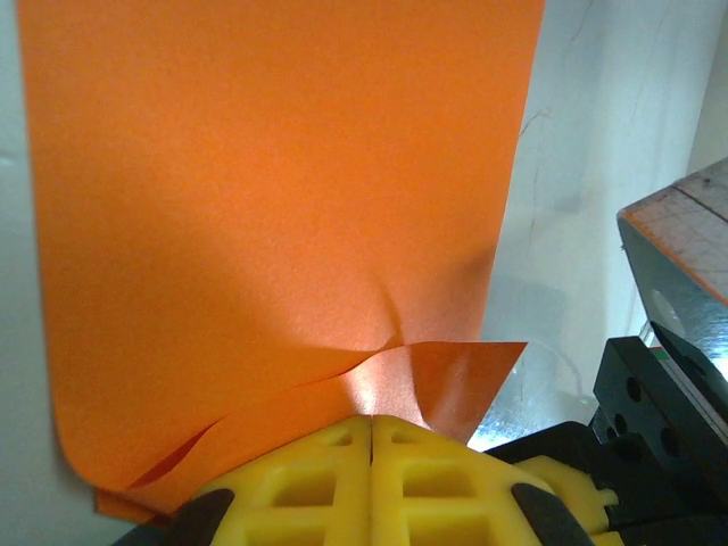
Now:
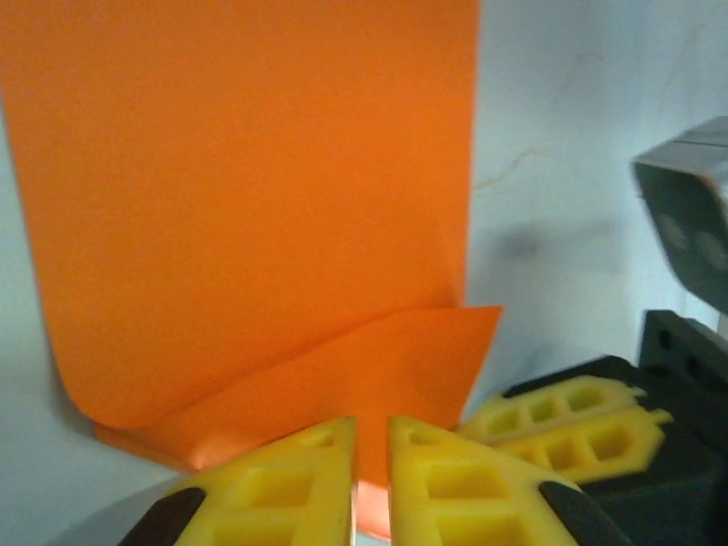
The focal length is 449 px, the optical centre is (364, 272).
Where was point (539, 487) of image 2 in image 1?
on the gripper
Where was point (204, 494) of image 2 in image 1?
on the gripper
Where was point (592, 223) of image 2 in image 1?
[584, 184]
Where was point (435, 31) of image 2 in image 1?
out of view
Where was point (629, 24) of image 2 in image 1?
out of view
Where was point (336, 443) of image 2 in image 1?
on the gripper
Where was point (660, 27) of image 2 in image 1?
out of view
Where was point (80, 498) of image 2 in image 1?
out of view
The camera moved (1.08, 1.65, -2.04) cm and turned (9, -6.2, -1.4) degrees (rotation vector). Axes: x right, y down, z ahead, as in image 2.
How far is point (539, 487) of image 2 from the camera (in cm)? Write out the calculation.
Match in image 1: it moves with the camera, so can't triangulate
Depth by eye ≈ 6.2 cm
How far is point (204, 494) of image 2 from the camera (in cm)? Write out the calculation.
Match in image 1: it moves with the camera, so can't triangulate
Depth by eye ≈ 6.2 cm
